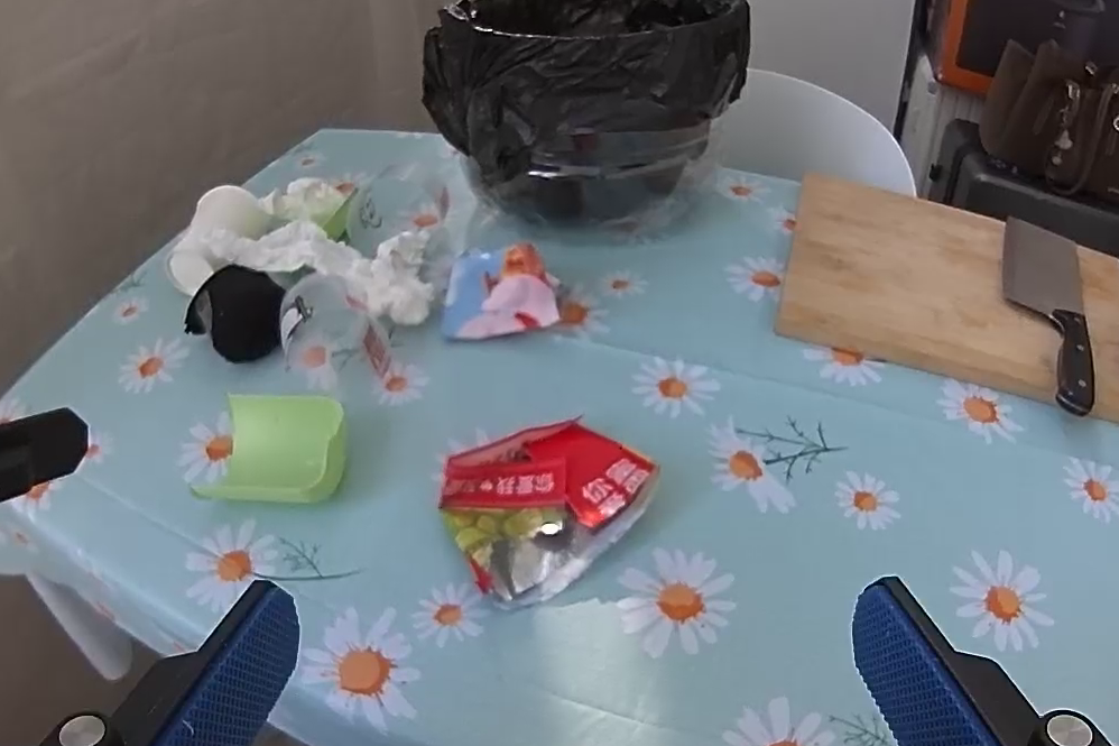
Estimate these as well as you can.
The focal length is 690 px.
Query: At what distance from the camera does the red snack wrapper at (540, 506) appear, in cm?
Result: 36.1 cm
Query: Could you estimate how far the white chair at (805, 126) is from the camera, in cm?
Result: 68.6 cm
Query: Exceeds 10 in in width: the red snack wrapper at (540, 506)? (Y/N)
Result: N
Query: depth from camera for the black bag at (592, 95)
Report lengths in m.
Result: 0.445 m
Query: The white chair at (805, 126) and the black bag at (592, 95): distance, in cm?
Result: 35.5 cm
